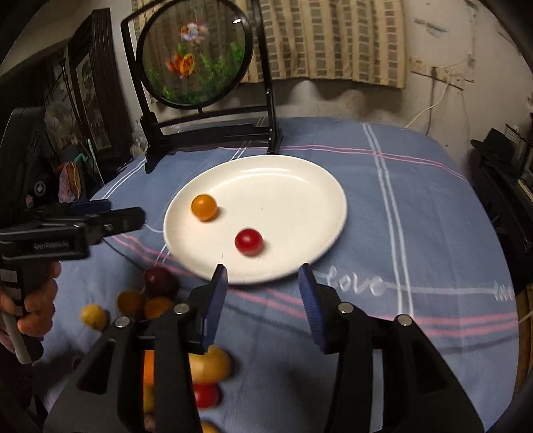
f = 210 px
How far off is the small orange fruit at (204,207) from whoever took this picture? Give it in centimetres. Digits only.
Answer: 28.4
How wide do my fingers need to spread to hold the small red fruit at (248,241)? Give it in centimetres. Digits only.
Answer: 3.2
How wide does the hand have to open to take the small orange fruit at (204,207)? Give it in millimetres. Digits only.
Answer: 39
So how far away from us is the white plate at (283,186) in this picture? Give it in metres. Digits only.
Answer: 0.332
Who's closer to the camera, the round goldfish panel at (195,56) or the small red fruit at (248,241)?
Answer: small red fruit
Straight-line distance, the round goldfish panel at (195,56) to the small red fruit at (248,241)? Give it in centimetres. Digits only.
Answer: 41.2
